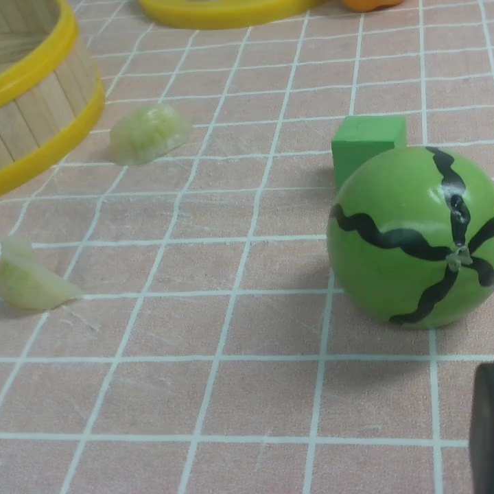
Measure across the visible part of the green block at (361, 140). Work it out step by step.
Actual size ≈ 4.4 cm
Edges: (332, 160), (398, 116)
Apparent size = √((398 − 332)² + (160 − 116)²) = 79 px
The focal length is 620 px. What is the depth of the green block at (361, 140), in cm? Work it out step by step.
Distance from the camera = focal length × actual size / apparent size = 620 × 4.4 / 79 = 34.5 cm
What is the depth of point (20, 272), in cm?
31.3
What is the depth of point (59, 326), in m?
0.31
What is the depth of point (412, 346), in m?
0.27
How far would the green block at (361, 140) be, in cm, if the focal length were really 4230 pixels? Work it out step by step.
Distance from the camera = focal length × actual size / apparent size = 4230 × 4.4 / 79 = 235.6 cm
